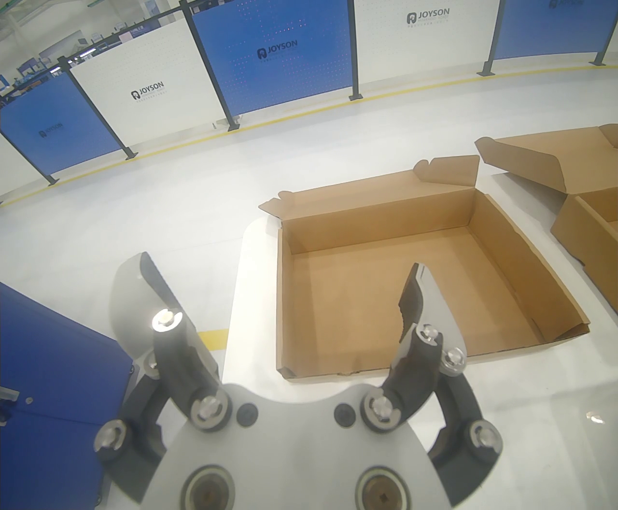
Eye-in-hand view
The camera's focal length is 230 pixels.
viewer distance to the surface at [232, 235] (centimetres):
164
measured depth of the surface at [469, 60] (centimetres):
234
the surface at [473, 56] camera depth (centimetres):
230
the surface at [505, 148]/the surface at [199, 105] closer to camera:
surface at [505, 148]
